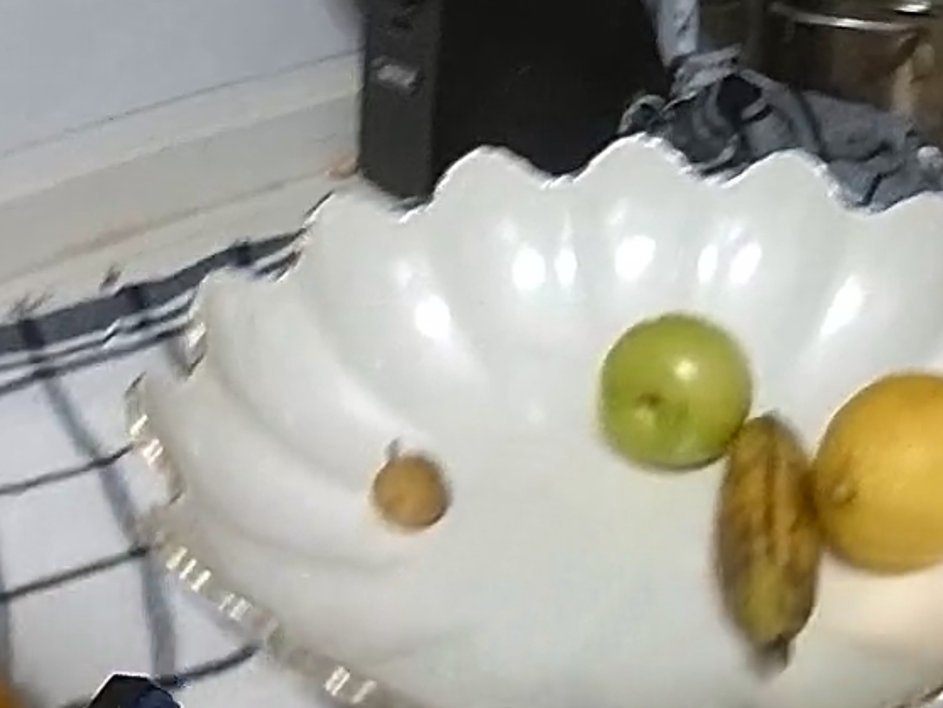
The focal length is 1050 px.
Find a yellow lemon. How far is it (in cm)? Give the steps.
Position in the image: (910, 470)
Edge pixels: (913, 372), (913, 571)
Size in the image = 571 - 372 = 199 px
Actual size ≈ 5.5 cm
Distance = focal length · actual size / size in the image = 1050 · 5.5 / 199 = 29.0 cm
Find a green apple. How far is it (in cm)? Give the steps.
Position in the image: (671, 387)
Edge pixels: (675, 313), (675, 472)
Size in the image = 472 - 313 = 159 px
Actual size ≈ 4.9 cm
Distance = focal length · actual size / size in the image = 1050 · 4.9 / 159 = 32.4 cm
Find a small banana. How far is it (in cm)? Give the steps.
Position in the image: (763, 529)
Edge pixels: (715, 537), (823, 537)
Size in the image = 823 - 715 = 108 px
Actual size ≈ 3.0 cm
Distance = focal length · actual size / size in the image = 1050 · 3.0 / 108 = 29.2 cm
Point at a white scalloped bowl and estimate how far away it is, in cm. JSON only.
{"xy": [484, 277], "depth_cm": 39.2}
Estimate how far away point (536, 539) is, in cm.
31.5
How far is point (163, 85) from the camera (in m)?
0.522
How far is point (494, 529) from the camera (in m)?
0.318
